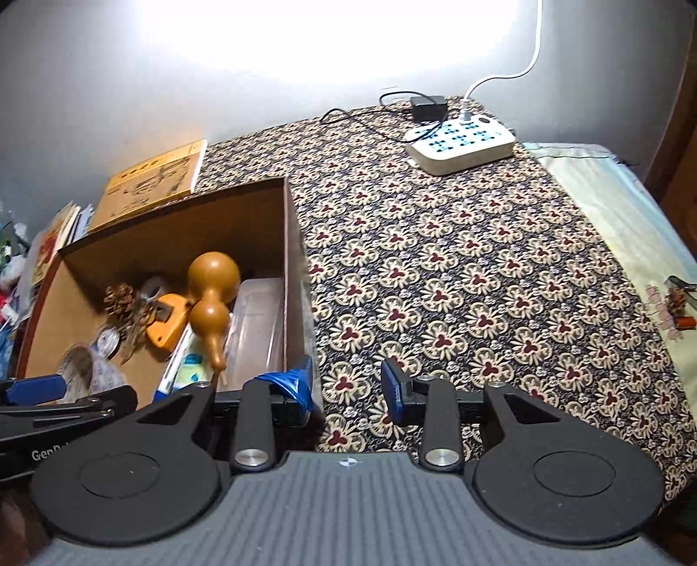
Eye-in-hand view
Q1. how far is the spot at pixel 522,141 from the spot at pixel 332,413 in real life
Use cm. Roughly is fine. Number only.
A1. 80

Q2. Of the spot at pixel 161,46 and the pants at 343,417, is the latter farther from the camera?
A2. Not in this picture.

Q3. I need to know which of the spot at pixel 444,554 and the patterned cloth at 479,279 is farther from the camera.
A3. patterned cloth at 479,279

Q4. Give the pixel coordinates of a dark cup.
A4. Not visible.

